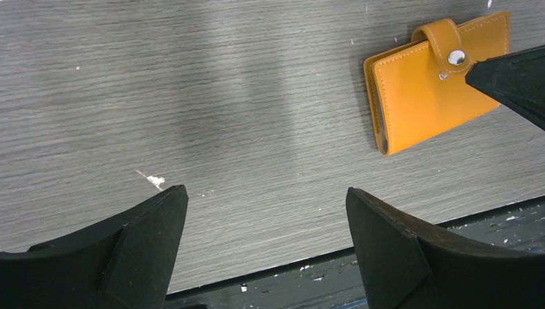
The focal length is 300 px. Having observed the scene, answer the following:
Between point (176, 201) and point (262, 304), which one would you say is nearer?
point (176, 201)

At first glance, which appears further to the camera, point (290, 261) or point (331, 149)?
point (290, 261)

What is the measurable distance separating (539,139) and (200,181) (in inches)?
12.46

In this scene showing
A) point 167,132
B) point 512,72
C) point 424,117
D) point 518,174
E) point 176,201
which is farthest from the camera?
point 518,174

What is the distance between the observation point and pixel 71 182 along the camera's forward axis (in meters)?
0.190

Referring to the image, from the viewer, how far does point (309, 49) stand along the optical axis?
0.201m

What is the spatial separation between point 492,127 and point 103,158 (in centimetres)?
31.5

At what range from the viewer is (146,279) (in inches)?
4.02

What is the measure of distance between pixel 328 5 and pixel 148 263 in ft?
0.599

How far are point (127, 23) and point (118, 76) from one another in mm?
31

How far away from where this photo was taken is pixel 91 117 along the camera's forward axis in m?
0.181

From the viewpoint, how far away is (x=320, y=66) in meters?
0.207

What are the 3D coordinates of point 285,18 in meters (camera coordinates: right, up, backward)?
(0.008, 0.087, -0.191)

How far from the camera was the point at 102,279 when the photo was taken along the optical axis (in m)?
0.075

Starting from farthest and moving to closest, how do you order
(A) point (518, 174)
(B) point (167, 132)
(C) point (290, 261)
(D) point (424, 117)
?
(A) point (518, 174)
(C) point (290, 261)
(D) point (424, 117)
(B) point (167, 132)

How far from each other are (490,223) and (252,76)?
11.29 inches

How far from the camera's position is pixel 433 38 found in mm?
195

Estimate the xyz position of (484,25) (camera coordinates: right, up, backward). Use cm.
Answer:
(14.6, 8.8, -20.3)

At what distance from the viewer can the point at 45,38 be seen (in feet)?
0.535

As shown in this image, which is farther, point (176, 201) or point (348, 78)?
point (348, 78)

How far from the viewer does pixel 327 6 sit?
19.5 cm

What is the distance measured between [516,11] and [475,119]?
0.086m

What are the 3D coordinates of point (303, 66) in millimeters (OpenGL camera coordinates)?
(21, 60, -204)
